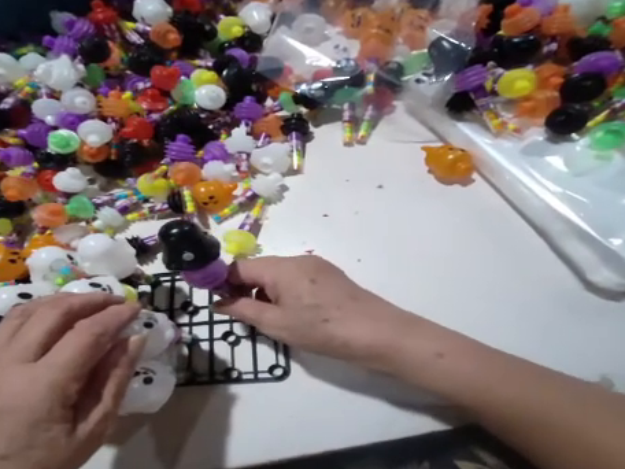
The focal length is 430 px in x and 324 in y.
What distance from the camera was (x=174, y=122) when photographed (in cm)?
43.2

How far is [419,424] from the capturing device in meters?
0.32

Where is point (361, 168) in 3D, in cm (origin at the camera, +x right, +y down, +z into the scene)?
(4.6, -8.7, 43.4)

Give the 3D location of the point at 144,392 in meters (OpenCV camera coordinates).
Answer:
(-0.099, 0.122, 0.246)

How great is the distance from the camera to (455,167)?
39.5 cm

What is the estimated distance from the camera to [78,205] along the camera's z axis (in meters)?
0.41

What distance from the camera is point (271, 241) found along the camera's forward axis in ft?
1.32

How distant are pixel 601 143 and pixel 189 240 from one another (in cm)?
35.2

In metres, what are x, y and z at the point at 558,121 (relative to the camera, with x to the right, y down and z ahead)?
(0.202, -0.126, 0.385)

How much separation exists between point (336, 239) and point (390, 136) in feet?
0.52

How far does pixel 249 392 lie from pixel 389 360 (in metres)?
0.15

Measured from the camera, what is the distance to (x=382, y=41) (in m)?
0.45

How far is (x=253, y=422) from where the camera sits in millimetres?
329

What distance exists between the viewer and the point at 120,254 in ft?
1.00

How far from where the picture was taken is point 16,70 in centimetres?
40.6
